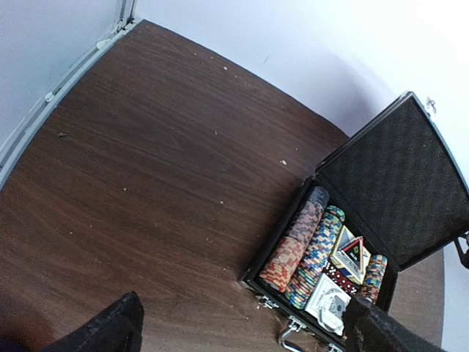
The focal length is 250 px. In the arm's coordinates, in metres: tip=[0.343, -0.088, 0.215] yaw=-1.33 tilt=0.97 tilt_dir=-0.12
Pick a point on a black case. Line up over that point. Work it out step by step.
Black case: pixel (394, 179)
Spot straight below the gripper: (161, 296)
Gap right in the picture ≈ 0.320 m
Gap up in the picture ≈ 0.172 m
Picture right, in the arm's axes = (cos(yaw), sin(yaw)) = (cos(-1.33), sin(-1.33)) = (0.238, -0.971)
Picture up, in the arm's axes = (-sin(yaw), cos(yaw)) = (0.971, 0.238)
Move = gap right × picture right + gap up × picture up = 0.320 × (0.238, -0.971) + 0.172 × (0.971, 0.238) = (0.243, -0.270) m
Goal = tip + move = (0.343, -0.088) + (0.243, -0.270) = (0.586, -0.358) m
Length of the move = √(0.243² + (-0.270)²) = 0.363 m
Lined up before the move (within 0.02 m)? 0.363 ≥ 0.02, so no
